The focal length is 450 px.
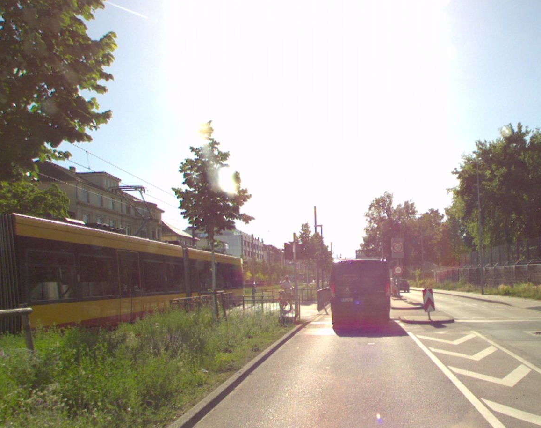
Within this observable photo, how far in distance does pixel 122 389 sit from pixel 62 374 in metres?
0.87

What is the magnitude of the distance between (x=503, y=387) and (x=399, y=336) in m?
5.57

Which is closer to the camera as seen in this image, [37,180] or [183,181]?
[37,180]

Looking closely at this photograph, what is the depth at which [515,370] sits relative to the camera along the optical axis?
641cm

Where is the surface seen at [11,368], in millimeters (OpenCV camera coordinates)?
(-2412, 1482, 4680)

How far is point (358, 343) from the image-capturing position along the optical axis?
1003 cm

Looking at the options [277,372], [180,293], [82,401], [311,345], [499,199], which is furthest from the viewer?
[499,199]

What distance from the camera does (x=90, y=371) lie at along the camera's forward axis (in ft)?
19.3

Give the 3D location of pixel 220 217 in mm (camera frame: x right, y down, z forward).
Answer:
(-1396, 166, 14444)

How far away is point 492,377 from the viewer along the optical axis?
6.02 m

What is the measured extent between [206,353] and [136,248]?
30.6ft

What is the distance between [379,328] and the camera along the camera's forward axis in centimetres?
1271

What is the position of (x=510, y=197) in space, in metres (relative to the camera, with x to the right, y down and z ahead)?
(22.01, -1.60, 38.80)

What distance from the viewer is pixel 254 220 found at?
49.3 ft

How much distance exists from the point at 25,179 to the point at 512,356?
7.94 m

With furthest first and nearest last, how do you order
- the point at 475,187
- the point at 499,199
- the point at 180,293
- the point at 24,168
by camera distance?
the point at 475,187 → the point at 499,199 → the point at 180,293 → the point at 24,168

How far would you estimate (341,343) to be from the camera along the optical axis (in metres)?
10.2

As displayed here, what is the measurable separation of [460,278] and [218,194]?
3557cm

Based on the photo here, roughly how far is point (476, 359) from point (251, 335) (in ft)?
19.1

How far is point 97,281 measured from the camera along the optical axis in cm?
1458

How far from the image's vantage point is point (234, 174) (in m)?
14.7

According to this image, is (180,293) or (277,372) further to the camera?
(180,293)

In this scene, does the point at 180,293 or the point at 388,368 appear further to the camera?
the point at 180,293
